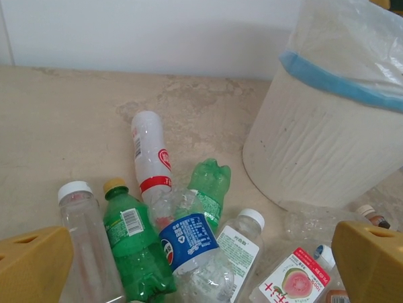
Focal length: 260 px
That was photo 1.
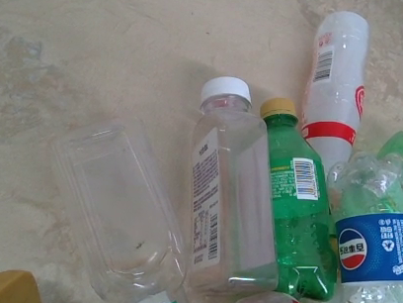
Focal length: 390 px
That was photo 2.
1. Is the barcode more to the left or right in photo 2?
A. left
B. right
B
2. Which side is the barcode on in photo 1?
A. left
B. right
A
